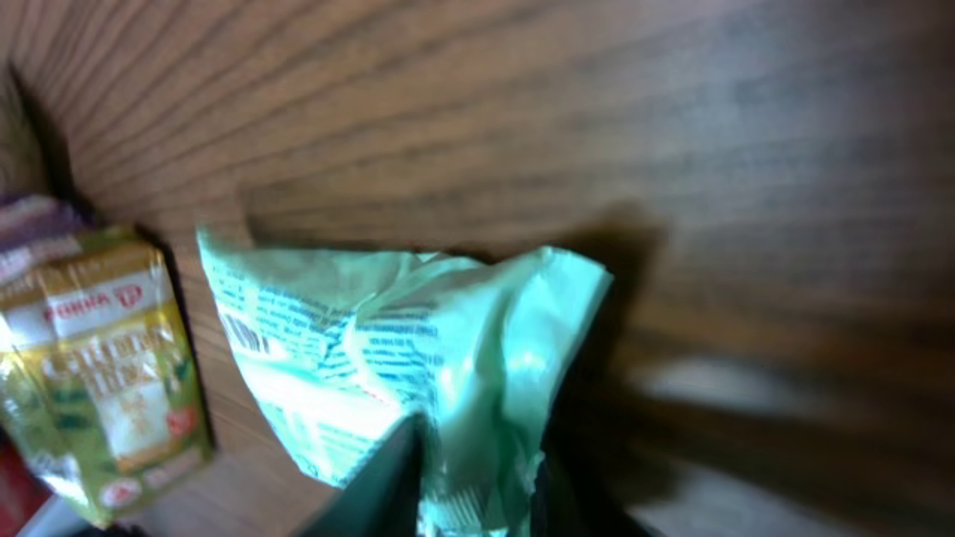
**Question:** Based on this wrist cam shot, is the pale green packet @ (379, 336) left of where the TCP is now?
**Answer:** Yes.

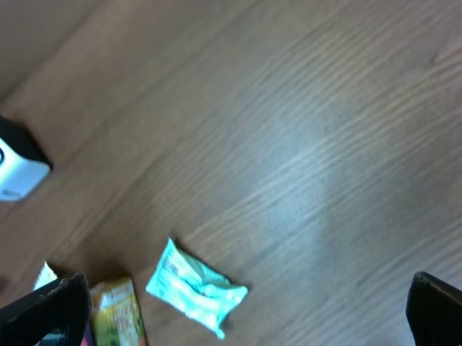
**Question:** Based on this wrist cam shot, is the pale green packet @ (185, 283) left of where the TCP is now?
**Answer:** Yes.

